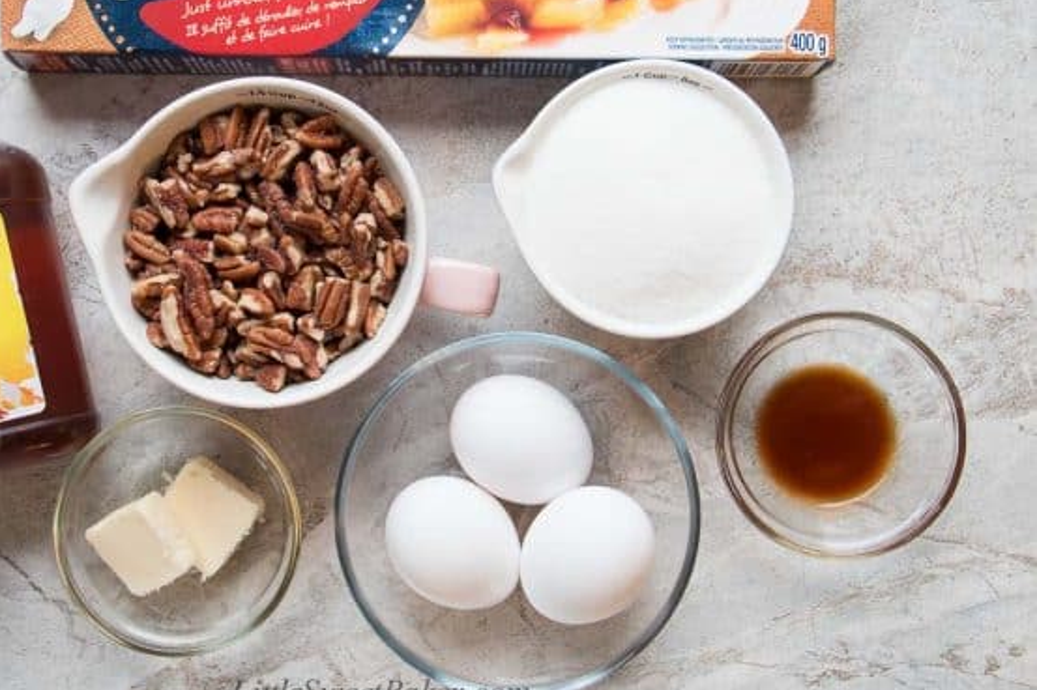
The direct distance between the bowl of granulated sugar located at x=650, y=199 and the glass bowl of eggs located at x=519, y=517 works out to 0.118 m.
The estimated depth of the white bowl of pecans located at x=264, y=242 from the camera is 0.566 m.
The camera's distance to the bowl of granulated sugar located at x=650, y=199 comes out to 0.558 m.
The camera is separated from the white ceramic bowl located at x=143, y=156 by 0.560 m.
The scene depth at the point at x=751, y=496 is 0.602 m.
